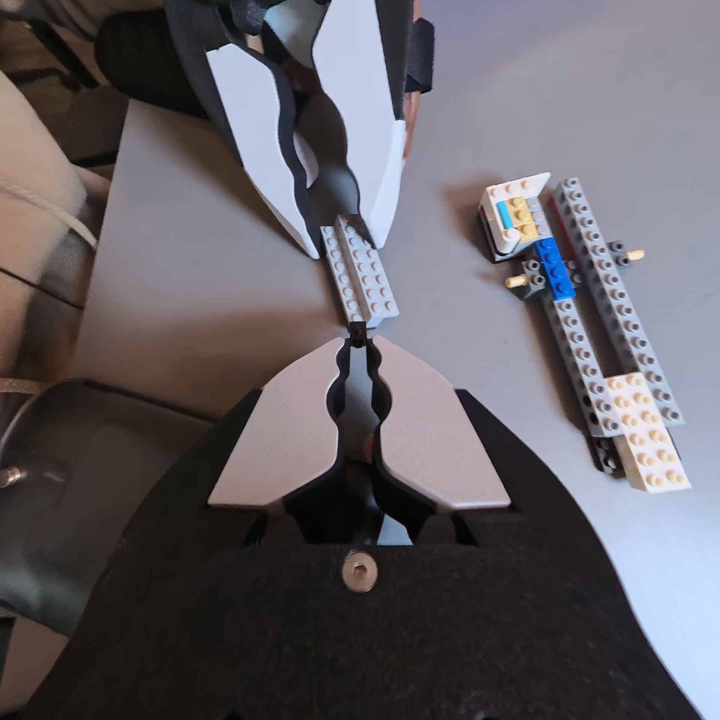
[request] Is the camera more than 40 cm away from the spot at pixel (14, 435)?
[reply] no
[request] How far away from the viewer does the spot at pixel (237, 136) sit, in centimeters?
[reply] about 14.1 cm
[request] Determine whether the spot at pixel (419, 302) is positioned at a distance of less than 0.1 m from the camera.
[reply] no
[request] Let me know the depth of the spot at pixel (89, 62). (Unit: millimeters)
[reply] about 759 mm
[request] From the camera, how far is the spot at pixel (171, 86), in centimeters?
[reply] about 20.9 cm
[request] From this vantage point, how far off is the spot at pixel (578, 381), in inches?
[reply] about 5.6 in
